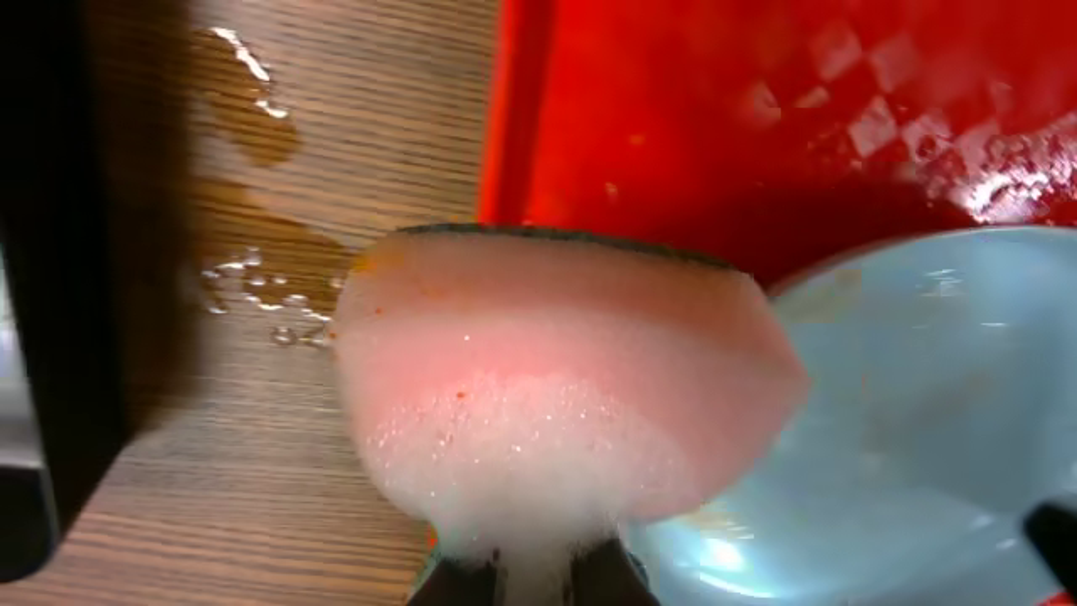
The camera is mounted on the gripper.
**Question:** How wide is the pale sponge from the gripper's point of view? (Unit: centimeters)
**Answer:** 4.2

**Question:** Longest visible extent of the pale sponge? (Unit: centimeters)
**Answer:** 6.2

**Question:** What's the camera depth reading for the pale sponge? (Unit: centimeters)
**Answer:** 6.9

